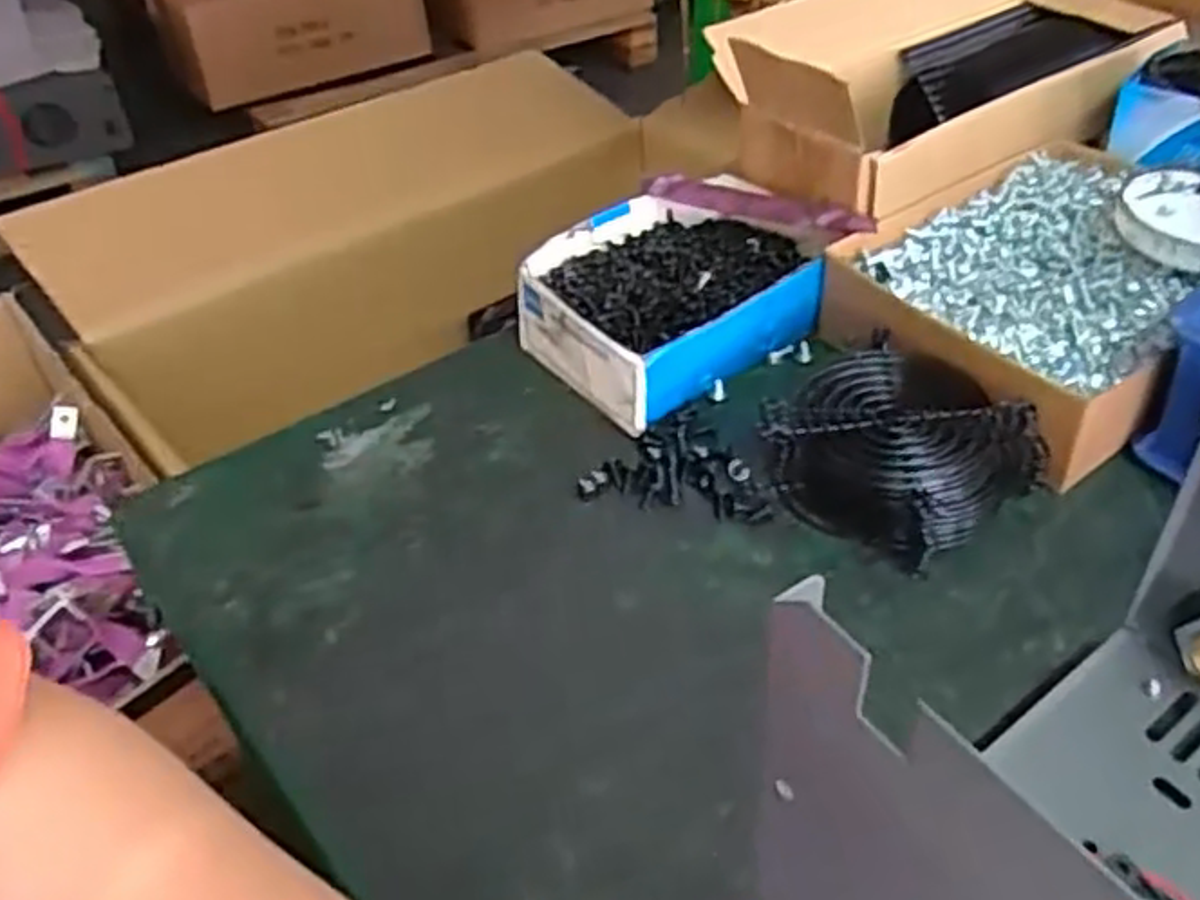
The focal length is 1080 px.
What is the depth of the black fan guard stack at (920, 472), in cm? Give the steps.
Edges: (768, 407), (991, 516)
Physical size ≈ 11.2 cm
Size in the image = √((991 - 768)² + (516 - 407)²) = 248 px
Depth = focal length × physical size / size in the image = 1080 × 11.2 / 248 = 48.8 cm
